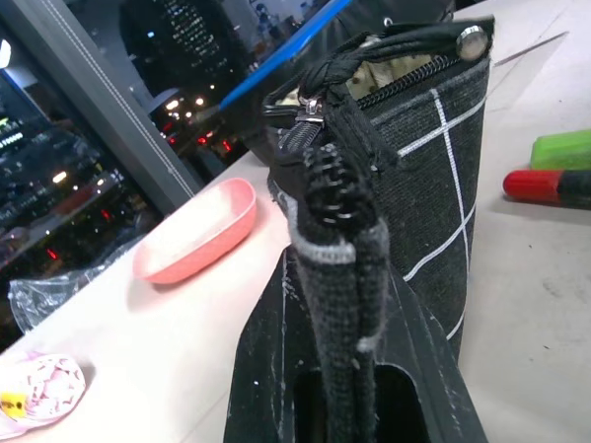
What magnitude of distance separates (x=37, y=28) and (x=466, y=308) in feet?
2.704

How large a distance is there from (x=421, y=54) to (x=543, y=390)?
12.6 cm

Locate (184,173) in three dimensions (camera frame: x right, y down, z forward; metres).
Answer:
(-0.240, -0.105, 0.848)

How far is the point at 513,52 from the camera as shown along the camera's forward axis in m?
0.422

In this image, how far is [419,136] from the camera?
0.114m

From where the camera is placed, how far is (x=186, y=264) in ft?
1.245

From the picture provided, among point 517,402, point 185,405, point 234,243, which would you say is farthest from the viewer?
point 234,243

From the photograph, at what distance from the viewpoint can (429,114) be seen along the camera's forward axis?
0.113 metres

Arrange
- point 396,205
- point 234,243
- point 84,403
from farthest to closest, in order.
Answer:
point 234,243 > point 84,403 > point 396,205

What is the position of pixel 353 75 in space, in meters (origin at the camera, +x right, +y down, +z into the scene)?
(0.017, -0.042, 0.113)

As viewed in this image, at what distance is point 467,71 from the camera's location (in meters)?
0.113

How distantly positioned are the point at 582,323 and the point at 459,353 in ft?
0.160

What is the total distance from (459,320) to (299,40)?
382 millimetres

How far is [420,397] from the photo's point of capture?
0.190 feet

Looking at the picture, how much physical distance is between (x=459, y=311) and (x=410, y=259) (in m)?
0.048

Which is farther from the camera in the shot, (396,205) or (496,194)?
(496,194)

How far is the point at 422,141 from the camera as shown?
115mm

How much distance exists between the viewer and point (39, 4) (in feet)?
2.224

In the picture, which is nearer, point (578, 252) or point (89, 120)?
point (578, 252)

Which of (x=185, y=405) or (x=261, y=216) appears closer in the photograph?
(x=185, y=405)

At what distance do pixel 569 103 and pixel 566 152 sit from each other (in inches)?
3.26

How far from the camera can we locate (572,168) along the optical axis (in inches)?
8.93

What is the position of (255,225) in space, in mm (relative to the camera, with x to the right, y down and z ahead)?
(-44, 5, 426)
